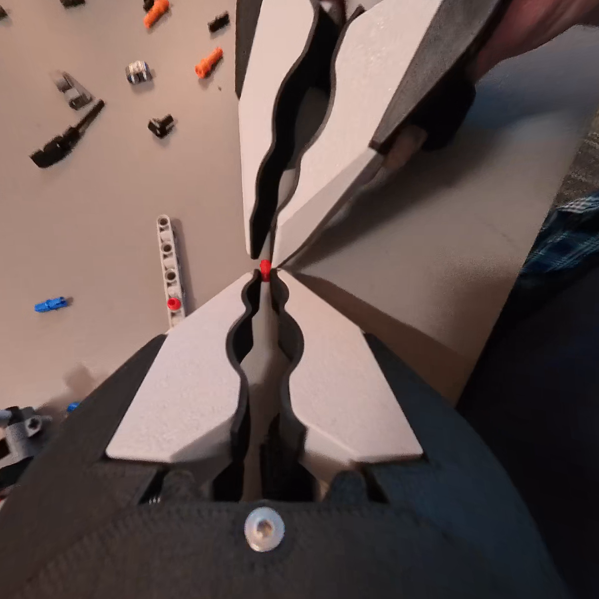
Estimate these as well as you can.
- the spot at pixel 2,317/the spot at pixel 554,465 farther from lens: spot at pixel 2,317
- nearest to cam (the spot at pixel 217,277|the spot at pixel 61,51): spot at pixel 217,277
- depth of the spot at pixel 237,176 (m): 0.186
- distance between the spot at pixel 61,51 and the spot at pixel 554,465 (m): 0.354
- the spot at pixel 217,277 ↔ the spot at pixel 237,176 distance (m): 0.063
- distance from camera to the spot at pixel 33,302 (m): 0.159
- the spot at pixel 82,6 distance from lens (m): 0.225
